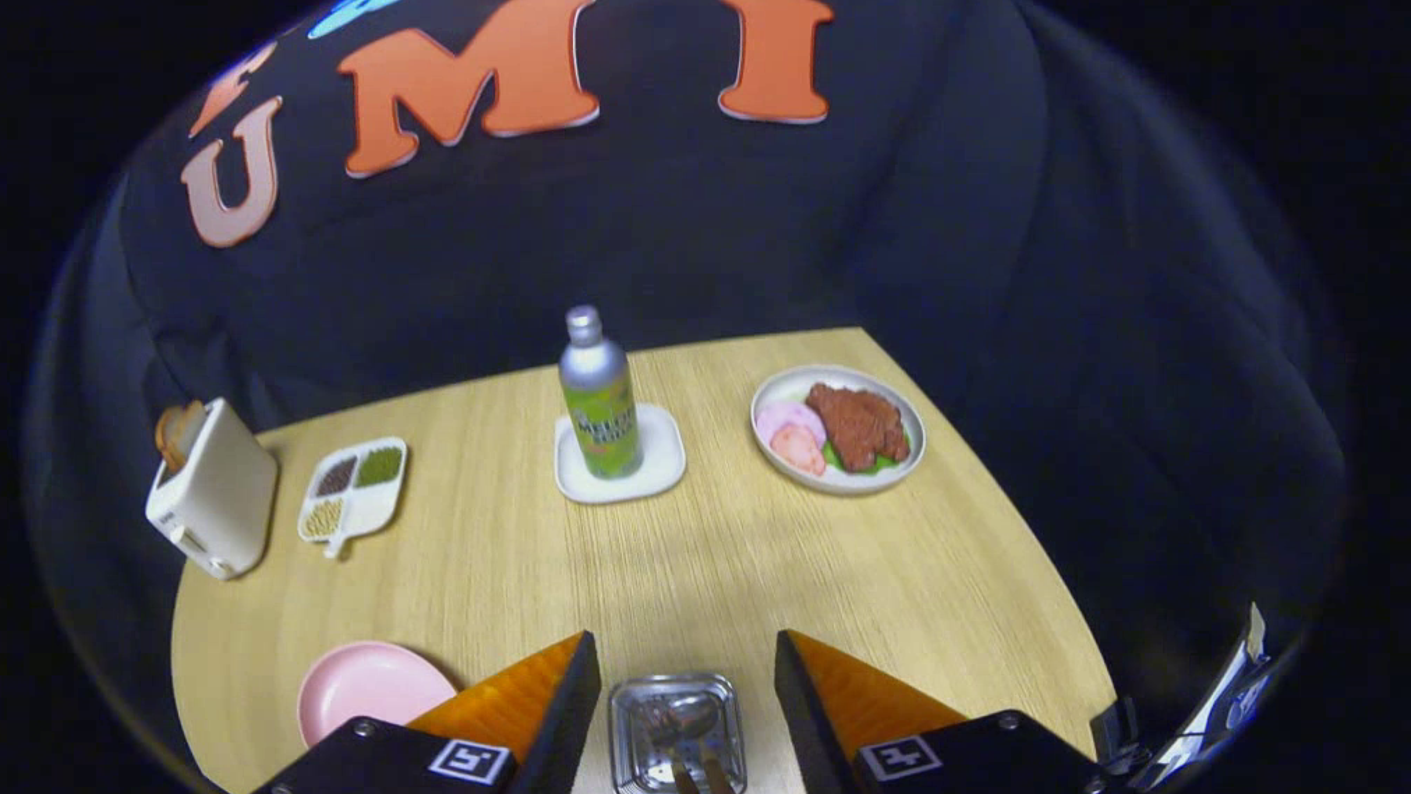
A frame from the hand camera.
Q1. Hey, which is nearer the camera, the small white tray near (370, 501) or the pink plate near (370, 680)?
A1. The pink plate

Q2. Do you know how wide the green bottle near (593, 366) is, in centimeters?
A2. 5.8 centimeters

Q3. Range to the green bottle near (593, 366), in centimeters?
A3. 36.2 centimeters

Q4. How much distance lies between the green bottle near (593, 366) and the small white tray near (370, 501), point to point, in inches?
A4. 13.0 inches

